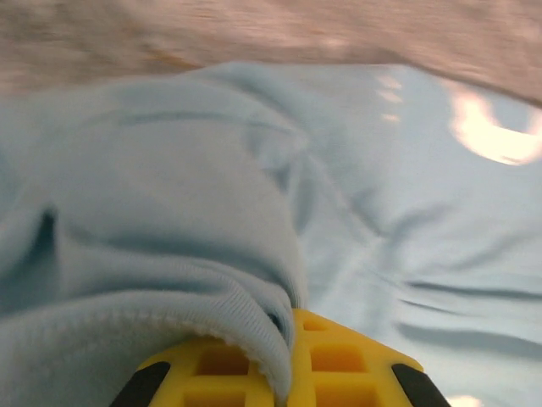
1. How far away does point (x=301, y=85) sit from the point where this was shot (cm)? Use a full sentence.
The camera sees point (x=301, y=85) at a depth of 15.8 centimeters.
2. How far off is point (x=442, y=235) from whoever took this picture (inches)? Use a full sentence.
The range from the camera to point (x=442, y=235) is 7.6 inches.
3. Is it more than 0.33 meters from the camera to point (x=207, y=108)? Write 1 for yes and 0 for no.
0
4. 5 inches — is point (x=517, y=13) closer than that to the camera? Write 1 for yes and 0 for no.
0
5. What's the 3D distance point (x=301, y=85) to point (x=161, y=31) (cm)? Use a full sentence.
Measured in 3D, the distance from point (x=301, y=85) to point (x=161, y=31) is 6.6 centimeters.
